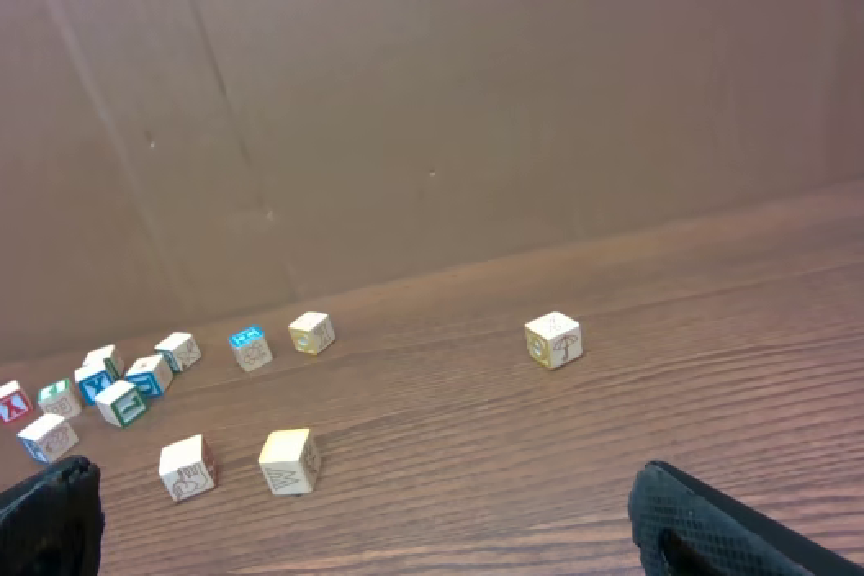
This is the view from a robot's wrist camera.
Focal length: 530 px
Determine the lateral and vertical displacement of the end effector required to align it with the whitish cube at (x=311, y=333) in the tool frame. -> 2.6 inches left, then 6.9 inches down
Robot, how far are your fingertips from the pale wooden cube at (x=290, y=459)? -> 10.6 inches
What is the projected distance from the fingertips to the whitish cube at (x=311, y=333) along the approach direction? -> 14.8 inches
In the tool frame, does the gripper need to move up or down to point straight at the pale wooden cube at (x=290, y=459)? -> down
